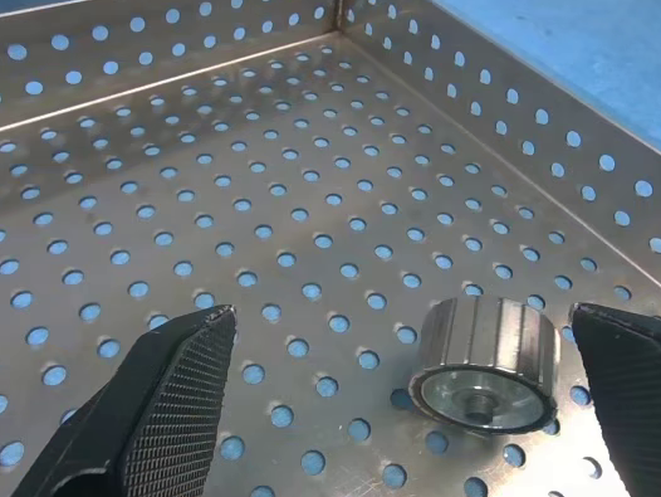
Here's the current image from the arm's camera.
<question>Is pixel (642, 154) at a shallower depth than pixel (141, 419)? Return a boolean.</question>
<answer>false</answer>
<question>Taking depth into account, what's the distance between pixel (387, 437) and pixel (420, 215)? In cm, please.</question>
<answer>9.4 cm</answer>
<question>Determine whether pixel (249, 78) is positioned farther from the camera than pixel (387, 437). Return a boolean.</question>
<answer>true</answer>
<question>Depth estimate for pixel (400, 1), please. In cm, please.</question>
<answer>22.8 cm</answer>
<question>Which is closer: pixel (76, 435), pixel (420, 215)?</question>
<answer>pixel (76, 435)</answer>
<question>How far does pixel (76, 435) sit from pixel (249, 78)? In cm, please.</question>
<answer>22.0 cm</answer>
